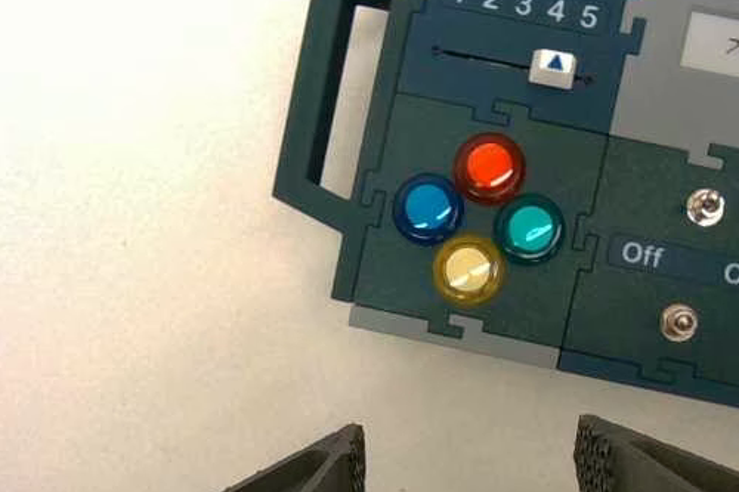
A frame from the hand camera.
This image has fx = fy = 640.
- Bucketing x into two bins where bin 0 is the left half, which does the white slider fall in, column 1 or column 0?
- column 1
- A vertical line starts at the photo's centre and slides sideways. To cross the white slider before reaching a side edge, which way should it slide, left or right?
- right
